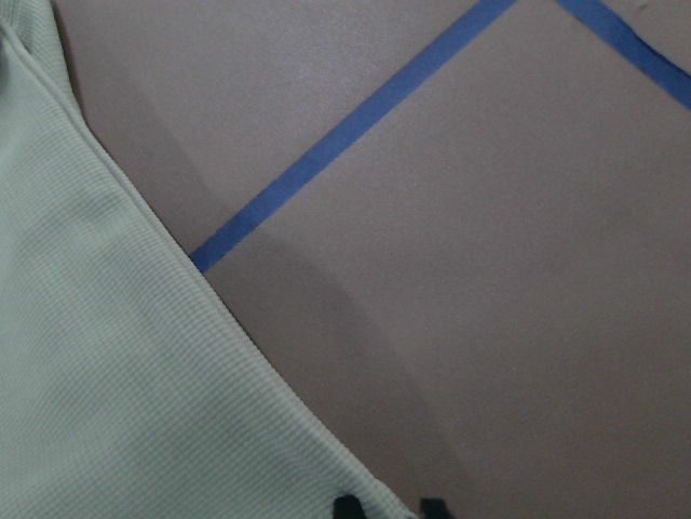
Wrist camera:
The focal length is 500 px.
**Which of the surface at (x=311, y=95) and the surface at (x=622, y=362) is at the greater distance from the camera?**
the surface at (x=311, y=95)

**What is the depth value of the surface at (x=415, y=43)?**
19.0 centimeters

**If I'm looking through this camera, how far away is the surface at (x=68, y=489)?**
16.7 centimeters

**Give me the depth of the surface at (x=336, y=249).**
18.2 centimeters

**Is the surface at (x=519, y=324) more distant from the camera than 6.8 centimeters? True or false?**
true

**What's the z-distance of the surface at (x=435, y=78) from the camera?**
18.5 centimeters

